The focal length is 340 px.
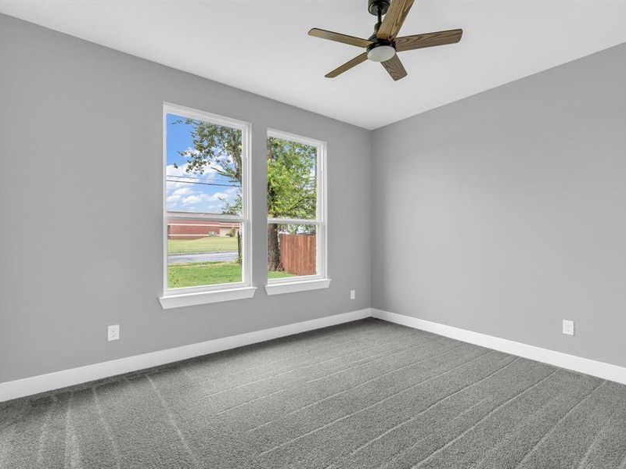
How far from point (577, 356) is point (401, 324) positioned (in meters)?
1.89

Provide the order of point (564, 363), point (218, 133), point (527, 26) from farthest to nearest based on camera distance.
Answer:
point (218, 133), point (564, 363), point (527, 26)

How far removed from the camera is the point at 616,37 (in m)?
2.54

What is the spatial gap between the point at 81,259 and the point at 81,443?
134 cm

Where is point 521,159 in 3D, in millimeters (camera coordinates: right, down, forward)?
(2023, -723, 3246)

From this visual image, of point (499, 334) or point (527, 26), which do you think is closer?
point (527, 26)

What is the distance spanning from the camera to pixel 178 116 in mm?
3322

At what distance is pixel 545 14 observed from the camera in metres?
2.30

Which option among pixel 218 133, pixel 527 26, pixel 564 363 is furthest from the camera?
pixel 218 133

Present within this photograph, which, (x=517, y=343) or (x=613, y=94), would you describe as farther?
(x=517, y=343)

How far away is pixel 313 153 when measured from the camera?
14.3ft

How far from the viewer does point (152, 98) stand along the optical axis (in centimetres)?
308

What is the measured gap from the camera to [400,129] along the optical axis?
4.44 m

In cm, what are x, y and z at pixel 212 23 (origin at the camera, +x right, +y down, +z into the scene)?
(-73, -153, 252)

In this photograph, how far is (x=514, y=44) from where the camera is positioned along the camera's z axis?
2.67m

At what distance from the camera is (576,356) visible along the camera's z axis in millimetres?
2857

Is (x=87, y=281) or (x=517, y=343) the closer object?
(x=87, y=281)

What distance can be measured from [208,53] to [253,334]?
270 centimetres

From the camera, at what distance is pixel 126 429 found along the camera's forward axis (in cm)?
208

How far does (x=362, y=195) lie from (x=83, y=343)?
11.5ft

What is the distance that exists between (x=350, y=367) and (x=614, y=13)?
10.7ft

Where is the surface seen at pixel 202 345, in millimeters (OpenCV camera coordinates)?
(-1055, 1061, 3324)

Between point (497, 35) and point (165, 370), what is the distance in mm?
3785
